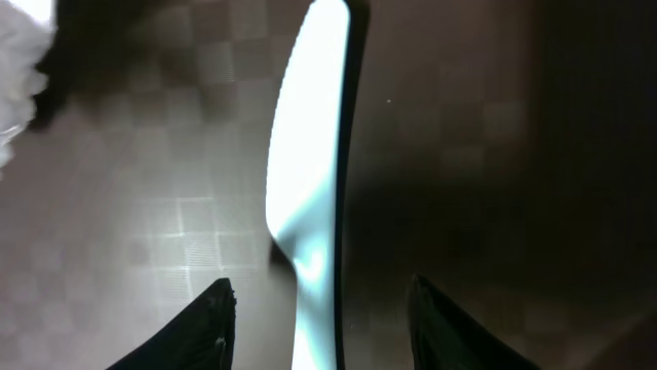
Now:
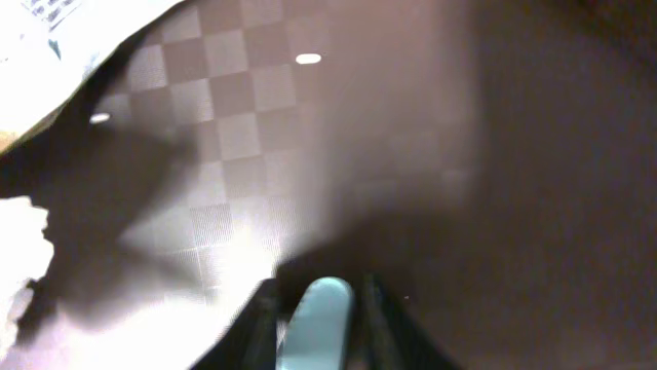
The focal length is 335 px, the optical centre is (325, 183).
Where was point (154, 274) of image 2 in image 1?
[155, 71]
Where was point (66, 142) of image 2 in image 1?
out of view
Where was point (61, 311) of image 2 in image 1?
[71, 103]
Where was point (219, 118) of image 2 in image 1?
out of view
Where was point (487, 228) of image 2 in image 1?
[474, 37]
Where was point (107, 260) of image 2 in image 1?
[112, 55]
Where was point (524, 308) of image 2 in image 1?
[501, 120]
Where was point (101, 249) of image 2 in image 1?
[107, 44]
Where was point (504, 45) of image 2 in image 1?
out of view
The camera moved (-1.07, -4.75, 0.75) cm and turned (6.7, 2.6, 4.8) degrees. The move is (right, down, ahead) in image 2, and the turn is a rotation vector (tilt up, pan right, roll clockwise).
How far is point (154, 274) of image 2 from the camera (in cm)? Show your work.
Same point in image 1: (155, 71)
Lens distortion: small
With the camera's turn undone = (155, 71) rotated by (-6.7, -2.6, -4.8) degrees = (134, 126)
Disparity in y = 126 - 274 = -148 px
Pixels from centre = 126 - 183 = -57 px
Depth = (focal length * move down - pixels from centre * move ahead) / disparity = (335 * (-4.75) - (-57) * 0.75) / (-148) = (-1591.25 - (-42.75)) / (-148) = -1548.5 / (-148) = 10.5 cm
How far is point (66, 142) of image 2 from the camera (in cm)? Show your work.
Same point in image 1: out of view, so can't triangulate
Depth by eye ≈ 10.3 cm
